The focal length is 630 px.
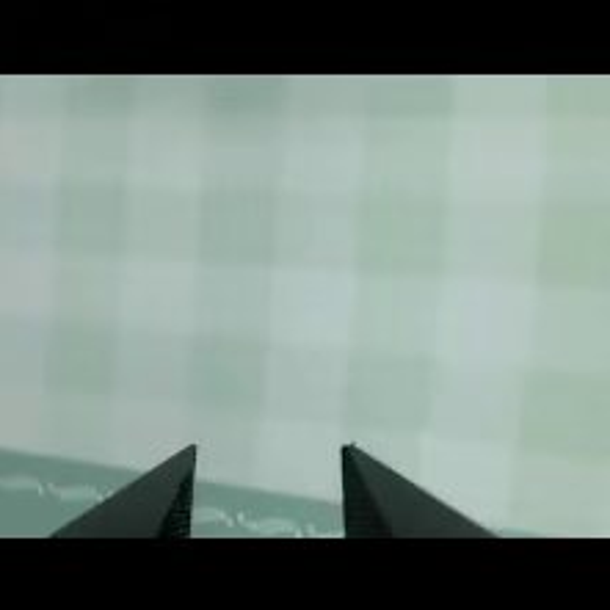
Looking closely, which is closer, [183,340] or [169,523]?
[169,523]

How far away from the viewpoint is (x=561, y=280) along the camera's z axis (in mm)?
296

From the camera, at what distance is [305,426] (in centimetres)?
31.3

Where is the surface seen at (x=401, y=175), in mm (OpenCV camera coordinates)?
(46, -62, 311)

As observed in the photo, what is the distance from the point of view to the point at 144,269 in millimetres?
332

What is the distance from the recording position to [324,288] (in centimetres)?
31.5

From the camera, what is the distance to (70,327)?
0.34m

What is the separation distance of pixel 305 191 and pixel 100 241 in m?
0.11

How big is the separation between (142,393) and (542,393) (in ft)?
0.65

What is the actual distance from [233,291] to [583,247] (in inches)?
6.47

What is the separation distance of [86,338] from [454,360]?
0.19 metres

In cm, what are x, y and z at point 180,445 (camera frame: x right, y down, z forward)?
(-6.5, 7.3, 32.3)

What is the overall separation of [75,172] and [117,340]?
9.4 centimetres

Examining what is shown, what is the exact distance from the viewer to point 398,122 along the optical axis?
311 millimetres

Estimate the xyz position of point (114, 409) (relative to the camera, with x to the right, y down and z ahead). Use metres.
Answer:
(-0.102, 0.056, 0.330)

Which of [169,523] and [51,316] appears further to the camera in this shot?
[51,316]

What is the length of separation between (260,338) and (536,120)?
0.16m

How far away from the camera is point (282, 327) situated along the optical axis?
318 millimetres

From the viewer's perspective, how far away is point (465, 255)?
30.4 cm

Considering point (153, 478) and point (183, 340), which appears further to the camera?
point (183, 340)

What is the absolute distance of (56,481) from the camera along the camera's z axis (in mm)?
332
